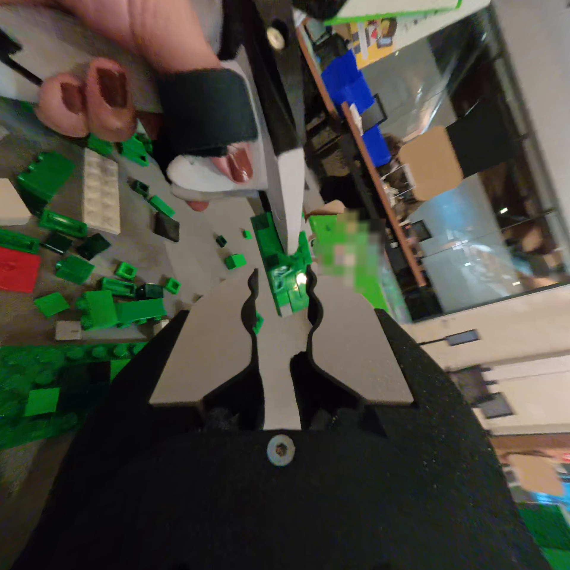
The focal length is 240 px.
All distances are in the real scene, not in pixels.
The segment joining the spot at (63, 392) and the spot at (79, 45) has a length of 0.4 feet.
From the look of it, the spot at (438, 37) is 9.4 feet from the camera.
Between the spot at (565, 352) and the spot at (63, 392), the more distant from the lens is the spot at (565, 352).
From the lens, the spot at (546, 366) is about 10.8 feet away.
The estimated distance from the spot at (261, 216) to the spot at (560, 127) is 13.5 feet.
The segment joining the spot at (438, 37) and the spot at (565, 352) has a length of 14.1 feet.
